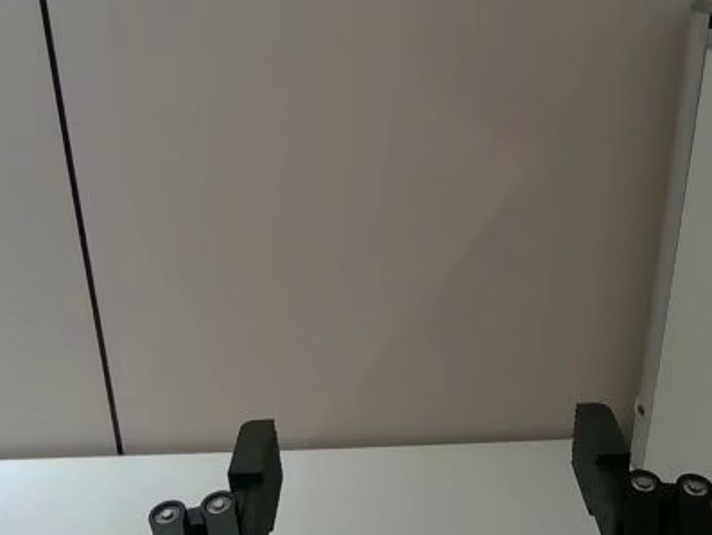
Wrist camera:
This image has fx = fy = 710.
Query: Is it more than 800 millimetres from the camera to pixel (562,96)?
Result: No
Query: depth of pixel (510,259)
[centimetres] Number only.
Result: 53.9
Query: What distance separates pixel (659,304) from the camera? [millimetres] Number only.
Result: 510
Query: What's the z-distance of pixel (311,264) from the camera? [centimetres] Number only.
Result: 54.5
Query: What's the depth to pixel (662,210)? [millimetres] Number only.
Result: 519
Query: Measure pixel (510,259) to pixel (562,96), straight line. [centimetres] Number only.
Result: 12.9
